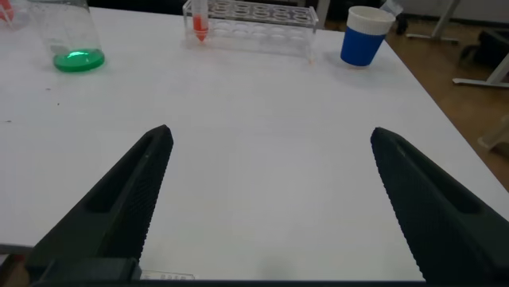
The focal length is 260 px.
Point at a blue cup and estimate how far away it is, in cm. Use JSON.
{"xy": [370, 21], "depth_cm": 41.7}
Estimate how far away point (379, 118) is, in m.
0.379
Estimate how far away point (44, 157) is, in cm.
27.6
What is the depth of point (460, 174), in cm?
31.0
